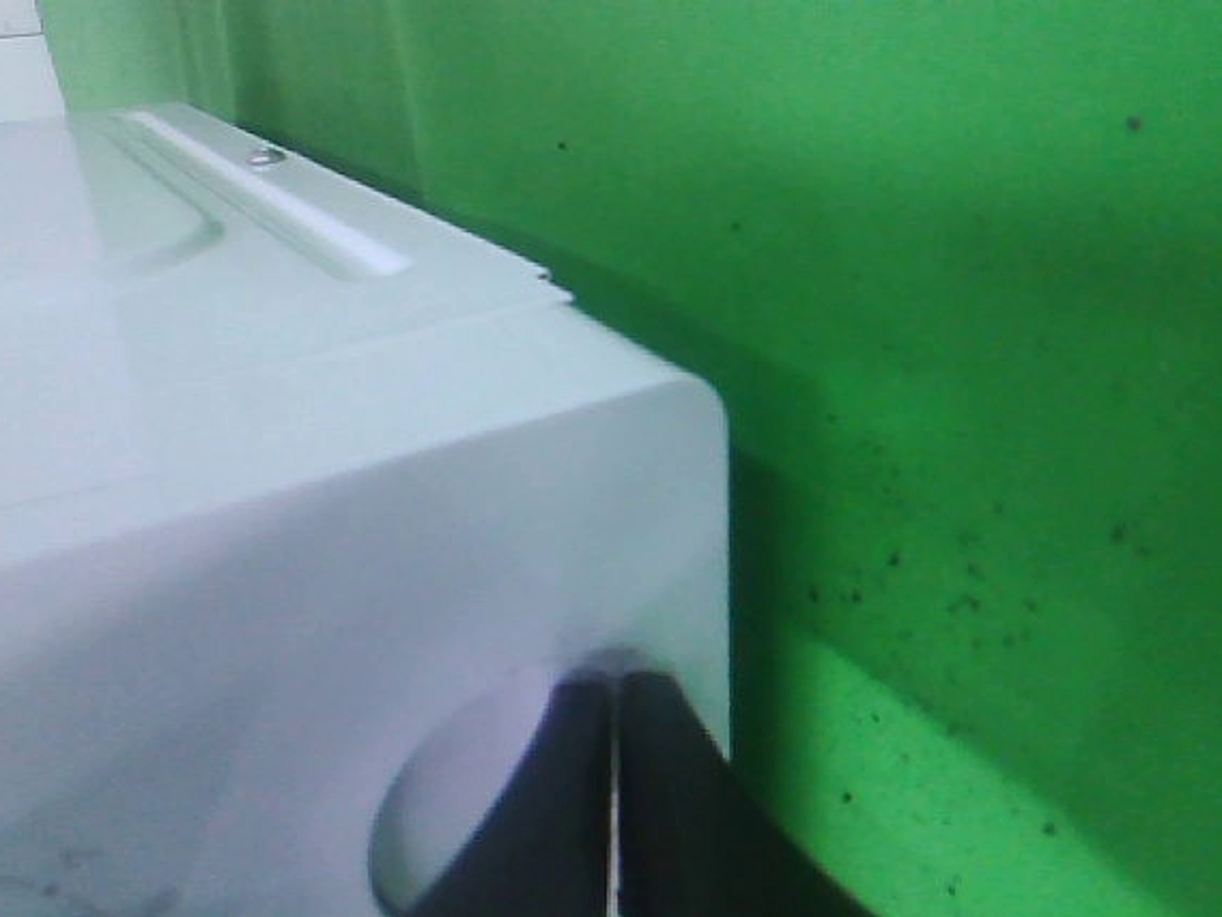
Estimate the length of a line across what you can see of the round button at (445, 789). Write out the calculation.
Real size ≈ 2.7 cm
Edge pixels: (376, 891), (529, 668)
Size in pixels = √((529 - 376)² + (891 - 668)²) = 270 px
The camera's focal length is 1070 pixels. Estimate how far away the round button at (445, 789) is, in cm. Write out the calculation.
Distance = focal length · real size / size in pixels = 1070 · 2.7 / 270 = 10.7 cm
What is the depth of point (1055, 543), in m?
0.100
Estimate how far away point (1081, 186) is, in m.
0.088
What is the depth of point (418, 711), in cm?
10.4
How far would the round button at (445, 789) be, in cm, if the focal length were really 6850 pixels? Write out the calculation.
Distance = focal length · real size / size in pixels = 6850 · 2.7 / 270 = 68.5 cm
